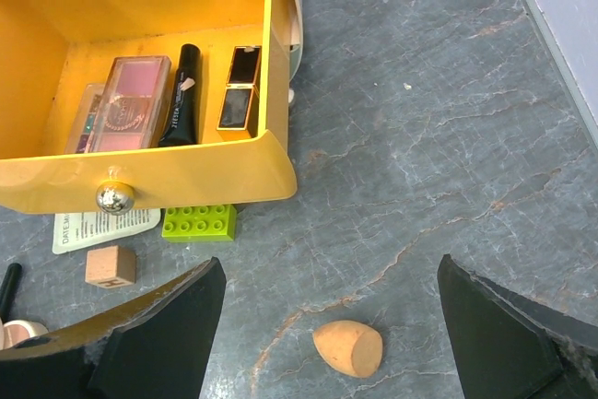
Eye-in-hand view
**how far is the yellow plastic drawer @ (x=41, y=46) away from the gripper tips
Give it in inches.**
Distance is 13.2 inches.

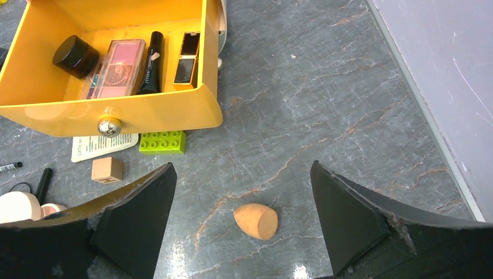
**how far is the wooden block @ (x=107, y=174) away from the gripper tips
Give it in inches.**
Distance is 11.0 inches.

